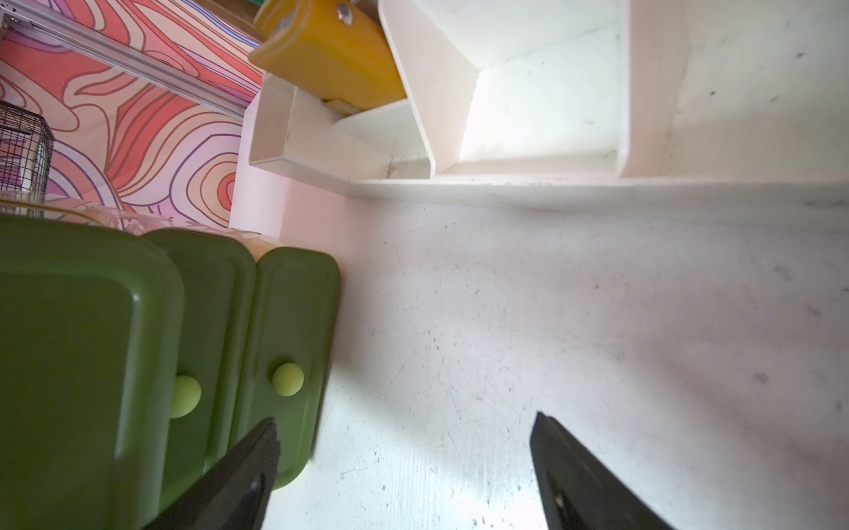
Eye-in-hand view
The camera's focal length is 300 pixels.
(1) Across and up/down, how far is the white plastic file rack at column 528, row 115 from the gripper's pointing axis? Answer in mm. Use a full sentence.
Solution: Aligning the claw with the white plastic file rack at column 528, row 115 in the gripper frame takes 51 millimetres to the right and 84 millimetres up.
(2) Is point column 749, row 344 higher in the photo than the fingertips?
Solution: Yes.
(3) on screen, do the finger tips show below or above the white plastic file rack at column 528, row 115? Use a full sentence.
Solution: The finger tips appear below the white plastic file rack at column 528, row 115 in the image.
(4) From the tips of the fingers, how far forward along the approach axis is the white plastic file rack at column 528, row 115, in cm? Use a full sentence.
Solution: In the gripper's forward direction, the gap from the tips to the white plastic file rack at column 528, row 115 measures 8.4 centimetres.
